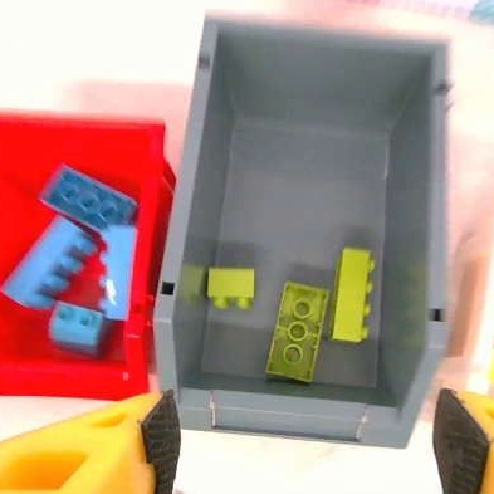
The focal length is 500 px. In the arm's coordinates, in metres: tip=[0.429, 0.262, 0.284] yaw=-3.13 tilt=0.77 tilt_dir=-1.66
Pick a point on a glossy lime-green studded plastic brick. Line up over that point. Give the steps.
Glossy lime-green studded plastic brick: pixel (302, 308)
Going straight down, the gripper lands at: (274, 396)
Error right in the picture ≈ 0.021 m
Error up in the picture ≈ 0.059 m
Picture right, in the arm's axes = (cos(yaw), sin(yaw)) = (cos(-3.13), sin(-3.13)) = (-1.000, -0.012)
Picture up, in the arm's axes = (-sin(yaw), cos(yaw)) = (0.012, -1.000)
Move = error right × picture right + error up × picture up = 0.021 × (-1.000, -0.012) + 0.059 × (0.012, -1.000) = (-0.020, -0.059) m
Goal = tip + move = (0.429, 0.262) + (-0.020, -0.059) = (0.409, 0.203) m
Distance to move = √((-0.020)² + (-0.059)²) = 0.062 m
Lined up before the move (within 0.02 m)? 0.062 ≥ 0.02, so no
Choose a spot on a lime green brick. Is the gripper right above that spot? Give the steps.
Lime green brick: pixel (230, 283)
Going straight down, the gripper lands at: (274, 396)
Error right in the picture ≈ -0.030 m
Error up in the picture ≈ 0.073 m
Picture right, in the arm's axes = (cos(yaw), sin(yaw)) = (cos(-3.13), sin(-3.13)) = (-1.000, -0.012)
Picture up, in the arm's axes = (-sin(yaw), cos(yaw)) = (0.012, -1.000)
Move = error right × picture right + error up × picture up = -0.030 × (-1.000, -0.012) + 0.073 × (0.012, -1.000) = (0.031, -0.073) m
Goal = tip + move = (0.429, 0.262) + (0.031, -0.073) = (0.460, 0.189) m
Distance to move = √(0.031² + (-0.073)²) = 0.079 m
Lined up (within 0.02 m)? 0.079 ≥ 0.02, so no
